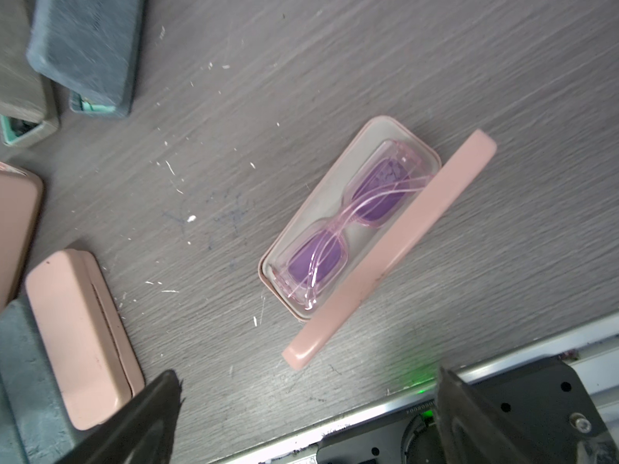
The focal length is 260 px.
Of the spot at pixel (x=566, y=427) and the spot at pixel (x=47, y=413), the one nearer the lens is the spot at pixel (x=566, y=427).
The spot at pixel (x=421, y=414) is at a depth of 20 cm.
The 3D distance between the spot at pixel (x=74, y=348) and the spot at pixel (x=566, y=427) comes to 40 cm.
The estimated depth of the spot at pixel (x=74, y=348) from the camera is 25 cm.
The depth of the spot at pixel (x=213, y=442) is 25 cm.
The spot at pixel (x=177, y=302) appears at a camera distance of 26 cm.
From where the picture was taken, the spot at pixel (x=20, y=122) is about 30 cm away.
In the real scene, the spot at pixel (x=213, y=442) and the spot at pixel (x=47, y=413) are separated by 17 cm, point to point.
